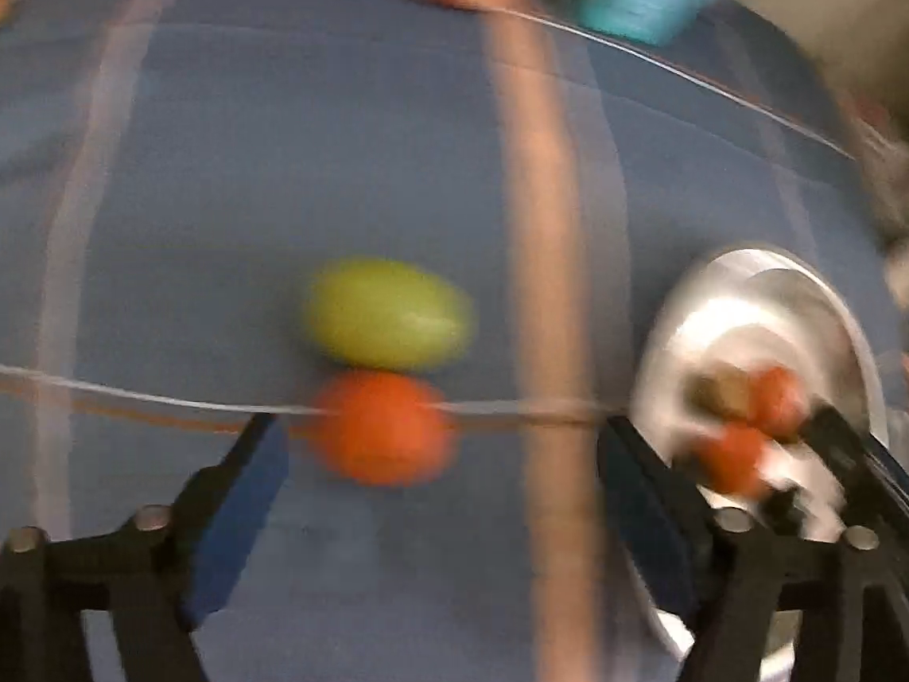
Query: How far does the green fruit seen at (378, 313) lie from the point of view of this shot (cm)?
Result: 16 cm
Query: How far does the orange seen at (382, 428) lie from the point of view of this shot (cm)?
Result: 15 cm
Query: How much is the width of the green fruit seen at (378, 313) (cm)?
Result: 4 cm
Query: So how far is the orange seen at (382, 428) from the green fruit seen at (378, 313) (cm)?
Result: 4 cm
